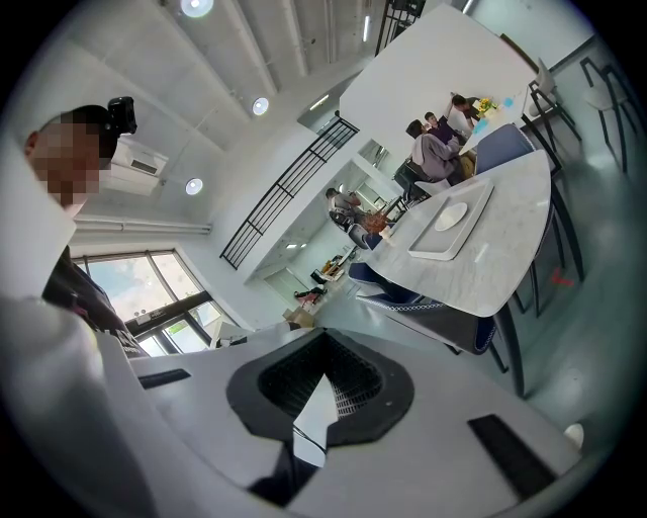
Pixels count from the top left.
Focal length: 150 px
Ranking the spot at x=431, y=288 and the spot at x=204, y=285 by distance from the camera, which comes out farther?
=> the spot at x=204, y=285
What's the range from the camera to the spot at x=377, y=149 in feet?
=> 14.4 feet
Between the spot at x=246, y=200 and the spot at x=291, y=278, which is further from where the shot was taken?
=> the spot at x=291, y=278
